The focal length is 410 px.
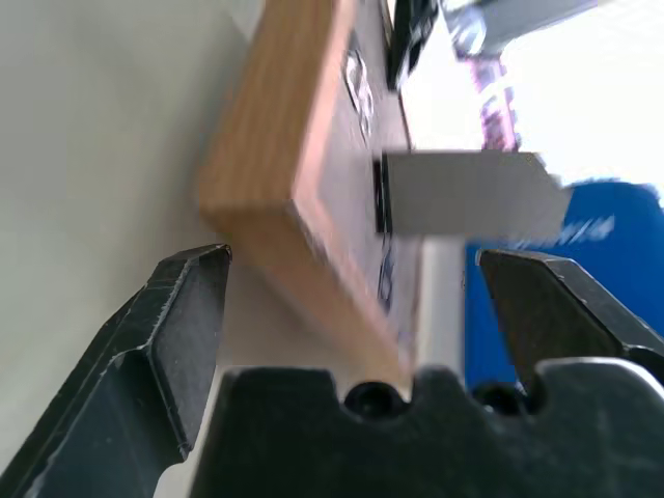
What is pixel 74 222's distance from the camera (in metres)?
0.100

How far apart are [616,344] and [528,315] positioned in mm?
22

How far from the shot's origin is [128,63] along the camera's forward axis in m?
0.119

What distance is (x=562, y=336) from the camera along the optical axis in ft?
0.228

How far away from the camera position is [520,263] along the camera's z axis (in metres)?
0.084

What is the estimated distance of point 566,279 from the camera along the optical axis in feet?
0.234

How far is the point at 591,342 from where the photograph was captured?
0.063 m

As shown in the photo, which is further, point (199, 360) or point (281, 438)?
point (199, 360)

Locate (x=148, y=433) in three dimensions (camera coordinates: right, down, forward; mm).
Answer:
(-28, 29, 64)

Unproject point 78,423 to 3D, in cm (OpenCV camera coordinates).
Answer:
(-3.2, 2.2, 5.2)

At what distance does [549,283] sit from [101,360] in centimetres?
7.4

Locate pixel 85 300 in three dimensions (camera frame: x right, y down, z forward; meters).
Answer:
(-0.060, 0.013, 0.102)

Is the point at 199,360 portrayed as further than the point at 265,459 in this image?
Yes

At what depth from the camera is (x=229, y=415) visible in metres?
0.047

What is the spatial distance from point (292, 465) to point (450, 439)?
0.017m

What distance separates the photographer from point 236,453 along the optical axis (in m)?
0.043

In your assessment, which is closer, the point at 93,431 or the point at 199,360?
the point at 93,431

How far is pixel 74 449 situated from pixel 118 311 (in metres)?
0.021

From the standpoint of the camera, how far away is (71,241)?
100mm

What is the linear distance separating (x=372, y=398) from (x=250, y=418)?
18 mm
